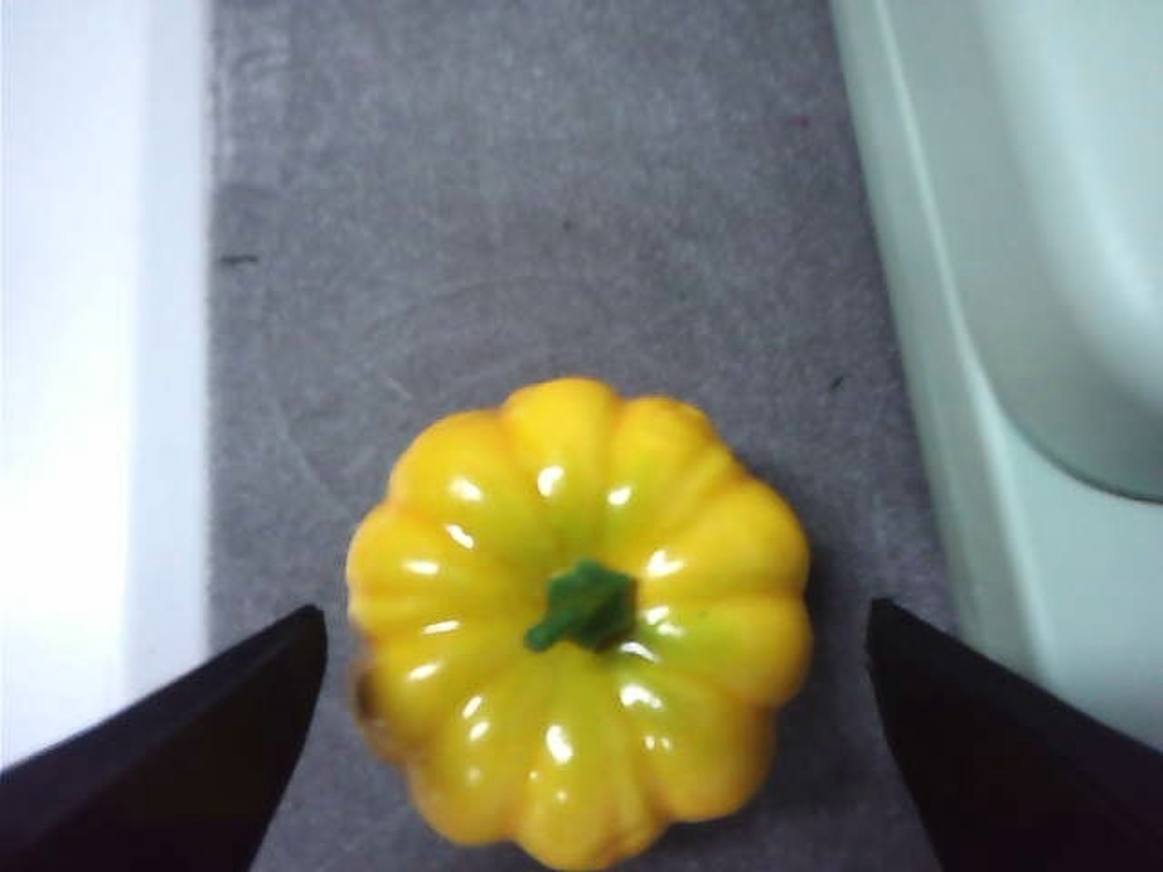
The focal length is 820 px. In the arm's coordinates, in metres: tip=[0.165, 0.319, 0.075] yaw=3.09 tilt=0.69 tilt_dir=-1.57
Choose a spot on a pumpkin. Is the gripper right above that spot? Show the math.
Pumpkin: pixel (582, 620)
Going straight down, the gripper lands at: (602, 630)
Offset right in the image ≈ -0.002 m
Offset up in the image ≈ 0.001 m
Image right, in the arm's axes = (cos(yaw), sin(yaw)) = (cos(3.09), sin(3.09)) = (-0.999, 0.052)
Image up, in the arm's axes = (-sin(yaw), cos(yaw)) = (-0.052, -0.999)
Move = offset right · image right + offset up · image up = -0.002 · (-0.999, 0.052) + 0.001 · (-0.052, -0.999) = (0.002, -0.001) m
Target = tip + move = (0.165, 0.319) + (0.002, -0.001) = (0.167, 0.318) m
Length of the move = √(0.002² + (-0.001)²) = 0.002 m
Lined up (within 0.02 m)? 0.002 < 0.02, so yes
